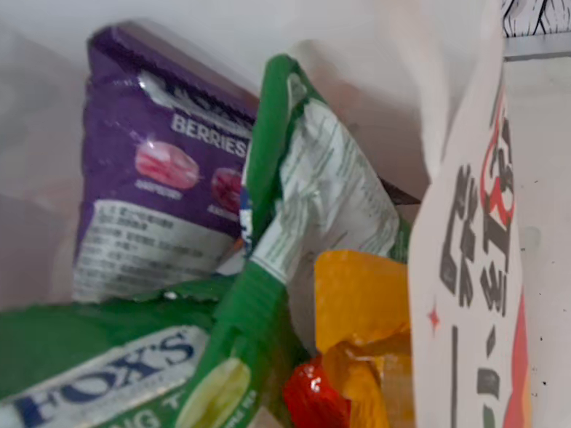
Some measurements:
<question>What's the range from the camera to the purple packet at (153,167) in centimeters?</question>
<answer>Approximately 15.5cm.</answer>
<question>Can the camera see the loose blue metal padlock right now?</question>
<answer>nope</answer>
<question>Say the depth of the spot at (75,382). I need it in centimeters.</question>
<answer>It's 11.6cm away.</answer>
